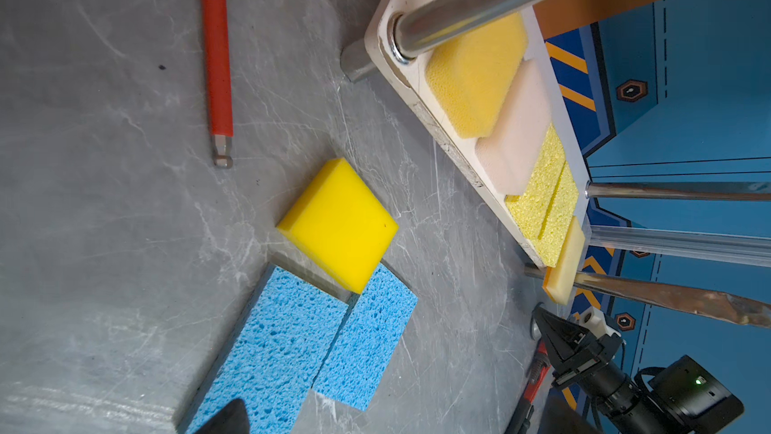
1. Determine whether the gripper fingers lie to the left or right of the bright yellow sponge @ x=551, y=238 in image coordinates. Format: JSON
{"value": "left"}
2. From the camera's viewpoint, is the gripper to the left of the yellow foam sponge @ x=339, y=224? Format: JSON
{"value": false}
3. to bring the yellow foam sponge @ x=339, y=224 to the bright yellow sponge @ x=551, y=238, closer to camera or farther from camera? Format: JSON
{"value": "farther"}
